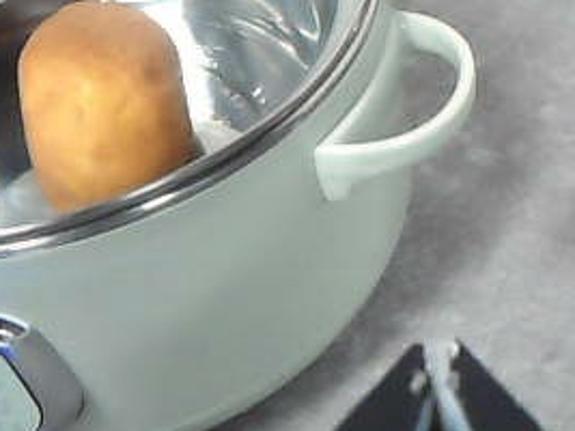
Depth of the spot at pixel [302, 410] from the viewer, in millimetres? Use a full sentence.
Answer: The distance between the lens and the spot at pixel [302, 410] is 377 millimetres.
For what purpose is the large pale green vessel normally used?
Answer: Cooking food
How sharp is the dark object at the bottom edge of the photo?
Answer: Blurry and out of focus
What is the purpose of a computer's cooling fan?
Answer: A cooling fan moves air through the computer to carry heat away from its components.
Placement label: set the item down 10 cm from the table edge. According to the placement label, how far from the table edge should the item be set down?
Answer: 10 cm
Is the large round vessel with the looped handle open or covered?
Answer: Open, with no lid on
